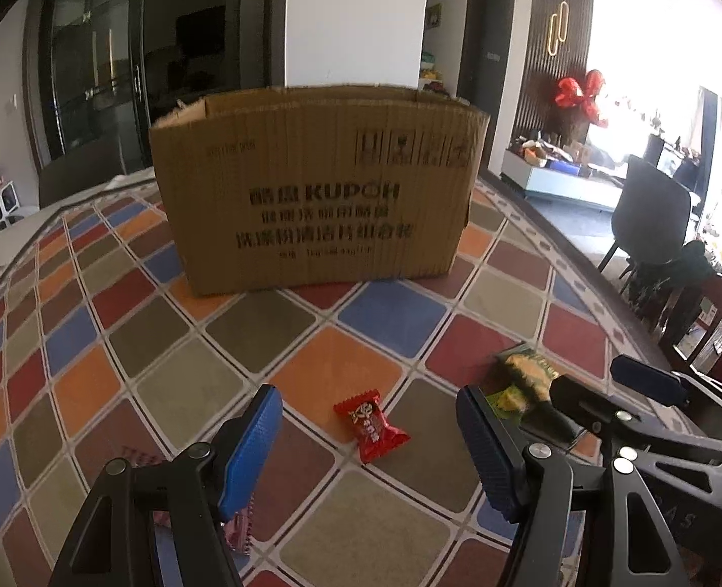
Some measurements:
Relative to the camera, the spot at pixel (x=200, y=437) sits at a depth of 15.7 cm.
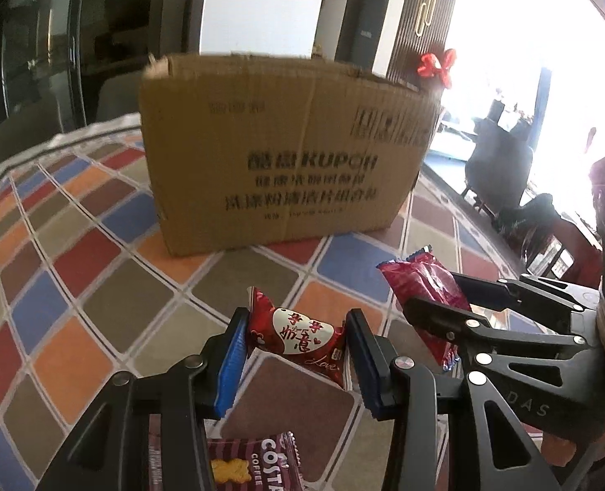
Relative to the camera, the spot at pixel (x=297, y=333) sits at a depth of 11.2 cm.
